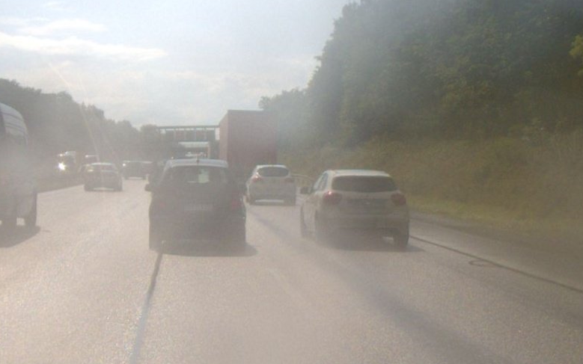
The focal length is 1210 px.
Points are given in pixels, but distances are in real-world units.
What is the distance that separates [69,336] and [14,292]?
3.71 metres

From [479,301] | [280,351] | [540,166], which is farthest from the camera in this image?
[540,166]

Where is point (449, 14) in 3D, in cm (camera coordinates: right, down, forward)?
(884, -897, 6855)

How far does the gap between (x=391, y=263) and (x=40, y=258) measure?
5550 millimetres

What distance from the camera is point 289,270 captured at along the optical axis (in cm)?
1762

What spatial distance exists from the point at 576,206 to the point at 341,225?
51.3 feet

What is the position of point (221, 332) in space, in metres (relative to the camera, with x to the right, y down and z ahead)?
(-0.66, 1.34, 11.25)

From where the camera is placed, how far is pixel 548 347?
1067cm

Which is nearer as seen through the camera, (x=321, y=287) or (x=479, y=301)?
(x=479, y=301)

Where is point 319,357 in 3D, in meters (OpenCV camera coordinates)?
(0.22, 1.33, 9.64)

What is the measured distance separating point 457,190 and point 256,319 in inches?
1554

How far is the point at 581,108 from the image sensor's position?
51625 mm

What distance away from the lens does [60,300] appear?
13.3 meters

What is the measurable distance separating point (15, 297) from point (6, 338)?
3.45 meters

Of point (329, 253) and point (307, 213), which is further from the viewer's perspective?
point (307, 213)

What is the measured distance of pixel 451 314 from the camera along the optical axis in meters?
12.9

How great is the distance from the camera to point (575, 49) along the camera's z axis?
4761 centimetres

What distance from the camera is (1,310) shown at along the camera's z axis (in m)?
12.2

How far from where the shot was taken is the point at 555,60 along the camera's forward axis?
184ft

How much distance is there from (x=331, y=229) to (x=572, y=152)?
20119mm

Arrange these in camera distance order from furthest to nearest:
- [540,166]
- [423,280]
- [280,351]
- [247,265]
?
1. [540,166]
2. [247,265]
3. [423,280]
4. [280,351]

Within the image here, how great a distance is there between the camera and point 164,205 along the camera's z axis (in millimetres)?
20751

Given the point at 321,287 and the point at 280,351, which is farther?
the point at 321,287
